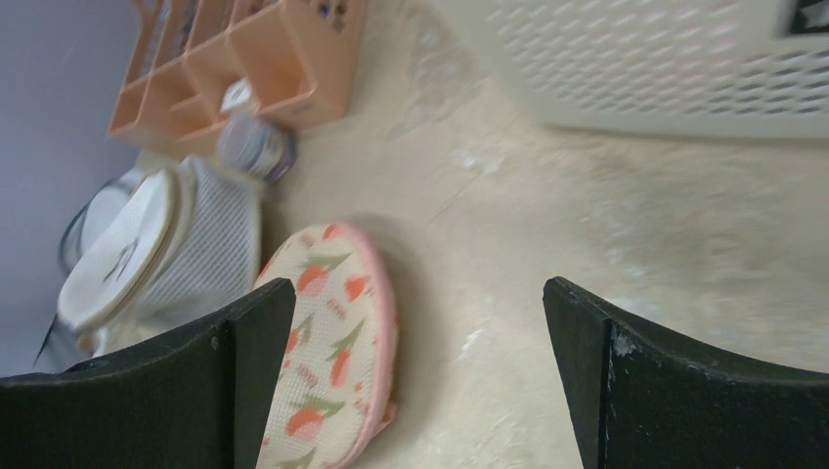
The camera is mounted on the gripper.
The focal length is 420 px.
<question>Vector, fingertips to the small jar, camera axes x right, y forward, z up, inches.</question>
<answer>[-6.2, 9.9, 4.1]</answer>
